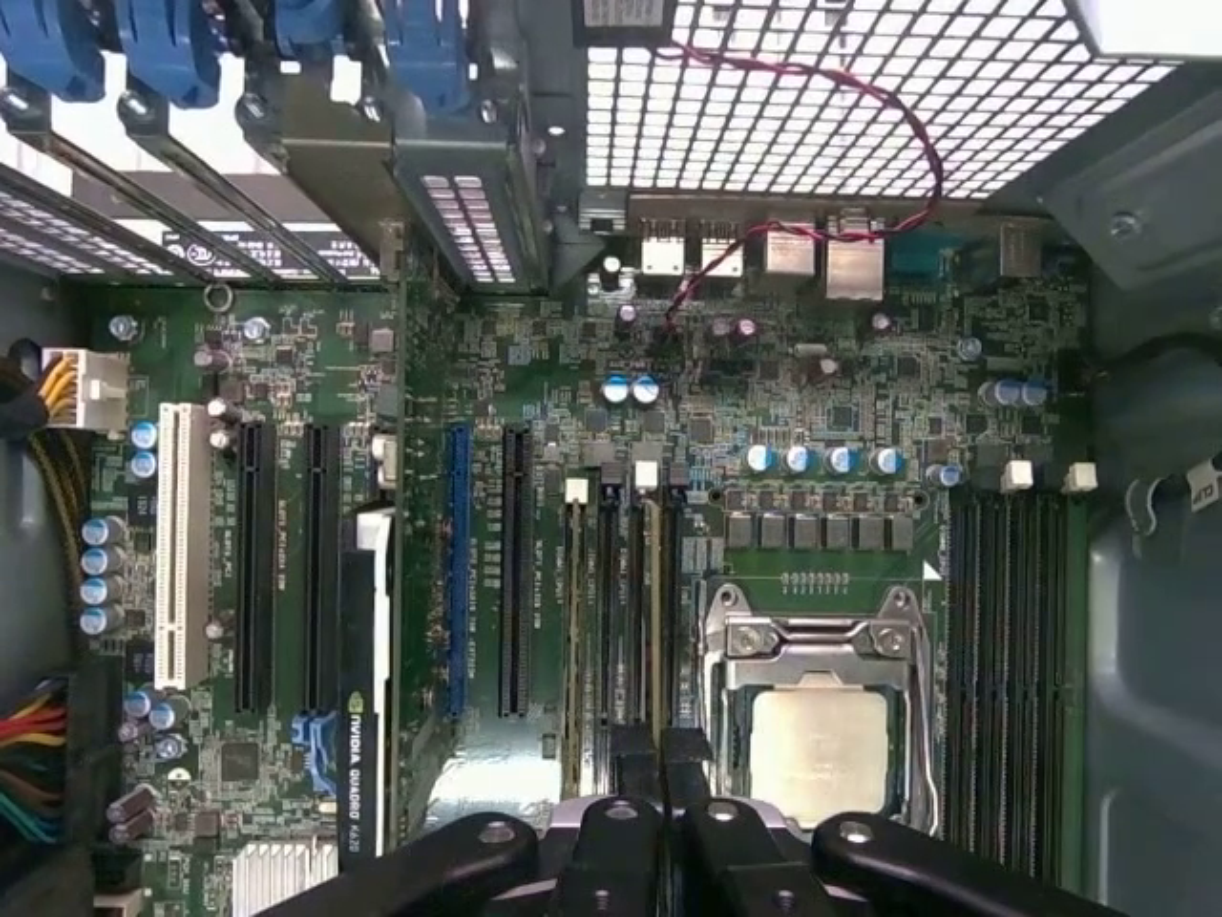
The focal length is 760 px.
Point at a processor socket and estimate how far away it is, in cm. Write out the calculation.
Position in the image: (821, 746)
Edges: (705, 707), (930, 707)
Apparent size = 930 − 705 = 225 px
Actual size ≈ 7.2 cm
Depth = focal length × actual size / apparent size = 760 × 7.2 / 225 = 24.3 cm
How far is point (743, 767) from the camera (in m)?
0.239
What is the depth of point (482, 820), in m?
0.104
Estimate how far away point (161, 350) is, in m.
0.238
